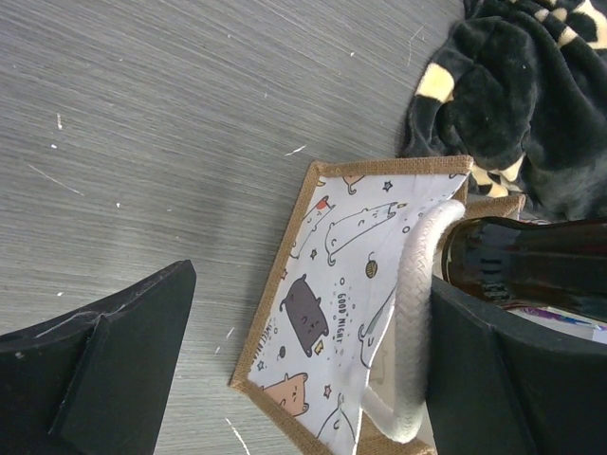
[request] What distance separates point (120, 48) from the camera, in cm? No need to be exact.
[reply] Around 27cm.
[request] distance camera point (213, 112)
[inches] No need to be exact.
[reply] 12in, roughly.
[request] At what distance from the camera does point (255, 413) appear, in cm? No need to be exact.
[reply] Its depth is about 33cm.
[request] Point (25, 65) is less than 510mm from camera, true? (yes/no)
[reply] Yes.
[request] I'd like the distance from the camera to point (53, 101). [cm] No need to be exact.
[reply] 25cm or so.
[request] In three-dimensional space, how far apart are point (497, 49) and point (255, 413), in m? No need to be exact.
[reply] Around 0.46m.
